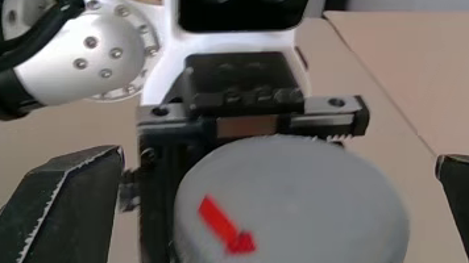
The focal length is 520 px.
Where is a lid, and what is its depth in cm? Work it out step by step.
Position in the image: (290, 216)
Edge pixels: (176, 221), (407, 240)
Size in pixels = sqrt((407 - 176)^2 + (240 - 221)^2) = 232 px
Actual size ≈ 4.4 cm
Distance = focal length * actual size / size in pixels = 520 * 4.4 / 232 = 9.9 cm
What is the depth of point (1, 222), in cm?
6.7
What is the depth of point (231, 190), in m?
0.110
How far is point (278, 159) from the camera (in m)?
0.119
